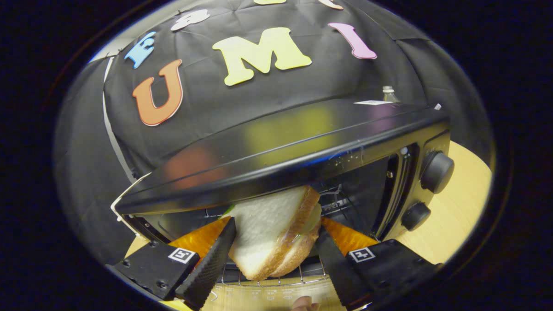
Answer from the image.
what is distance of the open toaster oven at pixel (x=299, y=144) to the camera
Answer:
8.6 cm.
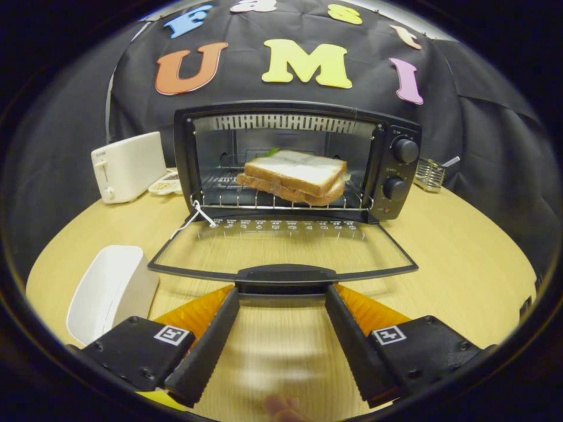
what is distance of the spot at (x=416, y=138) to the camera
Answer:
19.9 cm.
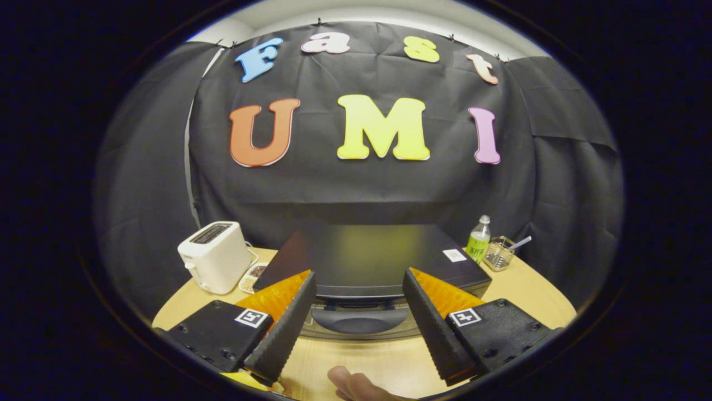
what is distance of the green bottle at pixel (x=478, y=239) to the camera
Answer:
39.4 cm.
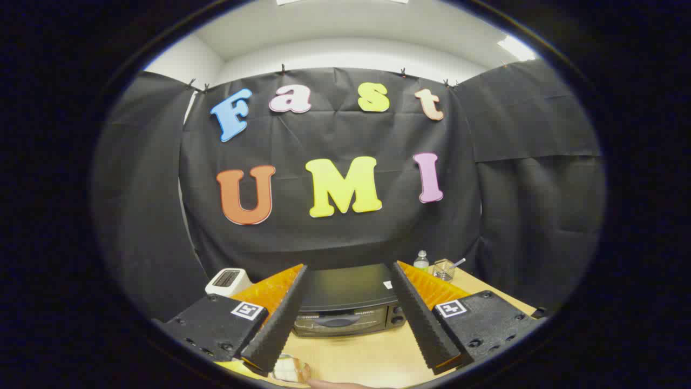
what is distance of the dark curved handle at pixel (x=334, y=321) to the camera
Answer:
31.8 cm.
